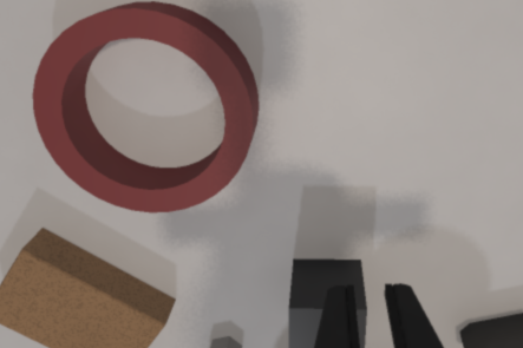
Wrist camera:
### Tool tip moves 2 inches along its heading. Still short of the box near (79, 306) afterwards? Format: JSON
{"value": true}

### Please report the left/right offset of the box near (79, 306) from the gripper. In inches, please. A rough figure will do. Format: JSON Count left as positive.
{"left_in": 6}

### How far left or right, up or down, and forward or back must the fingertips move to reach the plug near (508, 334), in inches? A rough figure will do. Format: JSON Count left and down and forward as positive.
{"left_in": -4, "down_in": 5, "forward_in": 5}

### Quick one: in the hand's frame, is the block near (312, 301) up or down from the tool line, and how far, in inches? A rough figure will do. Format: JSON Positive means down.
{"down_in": 4}

